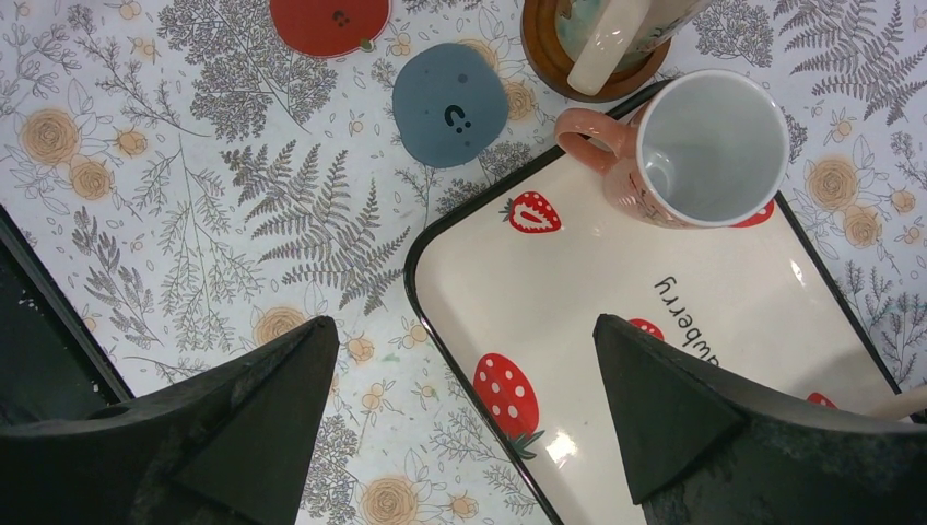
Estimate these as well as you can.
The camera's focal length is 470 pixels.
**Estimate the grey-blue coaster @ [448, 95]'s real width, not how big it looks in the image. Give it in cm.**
8.1 centimeters, roughly.

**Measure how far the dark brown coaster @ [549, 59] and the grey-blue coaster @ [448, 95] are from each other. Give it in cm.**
~7.6 centimeters

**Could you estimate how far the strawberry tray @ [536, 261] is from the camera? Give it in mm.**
Somewhere near 345 millimeters.

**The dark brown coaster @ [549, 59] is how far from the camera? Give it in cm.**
Around 33.7 centimeters.

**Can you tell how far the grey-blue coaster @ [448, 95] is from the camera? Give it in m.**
That's 0.343 meters.

